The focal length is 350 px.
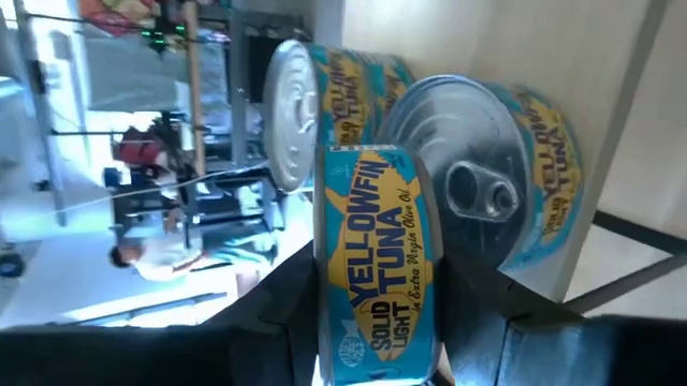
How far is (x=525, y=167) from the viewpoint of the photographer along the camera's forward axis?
113mm

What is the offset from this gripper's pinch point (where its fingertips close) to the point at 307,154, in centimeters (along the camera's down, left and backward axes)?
(-4.1, 3.0, -7.4)

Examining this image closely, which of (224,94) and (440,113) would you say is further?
(224,94)

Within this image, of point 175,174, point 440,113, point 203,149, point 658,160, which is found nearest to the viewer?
point 440,113

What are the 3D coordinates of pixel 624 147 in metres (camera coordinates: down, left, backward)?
(-0.033, -0.189, -0.234)

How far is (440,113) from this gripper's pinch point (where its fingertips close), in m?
0.07

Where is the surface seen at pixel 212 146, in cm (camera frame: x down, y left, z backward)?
(-47.0, 126.4, -328.3)

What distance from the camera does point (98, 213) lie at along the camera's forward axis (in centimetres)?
423.0

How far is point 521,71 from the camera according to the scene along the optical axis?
140mm

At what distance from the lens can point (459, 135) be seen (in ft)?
0.44

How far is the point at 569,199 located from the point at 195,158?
3.19 m

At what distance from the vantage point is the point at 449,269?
0.08 m

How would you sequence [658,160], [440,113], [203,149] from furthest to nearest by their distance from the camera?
[203,149] → [658,160] → [440,113]

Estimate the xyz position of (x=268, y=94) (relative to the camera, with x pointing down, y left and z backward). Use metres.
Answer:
(-0.068, 0.051, -0.232)

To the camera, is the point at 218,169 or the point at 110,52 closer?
the point at 218,169

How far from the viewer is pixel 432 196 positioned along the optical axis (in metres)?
0.10

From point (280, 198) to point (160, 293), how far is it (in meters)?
2.09

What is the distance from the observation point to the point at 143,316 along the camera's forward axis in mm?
4295

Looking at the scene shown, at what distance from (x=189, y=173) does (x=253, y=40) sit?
1.35 m

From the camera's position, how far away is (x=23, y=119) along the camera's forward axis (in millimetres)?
3616

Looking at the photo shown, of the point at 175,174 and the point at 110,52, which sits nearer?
the point at 175,174

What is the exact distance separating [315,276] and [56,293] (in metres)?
5.03

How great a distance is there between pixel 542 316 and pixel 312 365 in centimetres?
5.1

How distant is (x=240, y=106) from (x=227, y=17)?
2.341 feet

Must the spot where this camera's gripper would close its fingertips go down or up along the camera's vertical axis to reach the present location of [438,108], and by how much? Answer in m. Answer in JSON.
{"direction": "up", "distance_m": 0.055}

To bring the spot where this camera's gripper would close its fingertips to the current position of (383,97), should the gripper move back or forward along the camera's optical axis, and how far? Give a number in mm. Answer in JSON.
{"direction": "forward", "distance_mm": 75}

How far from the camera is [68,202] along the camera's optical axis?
405.3 centimetres
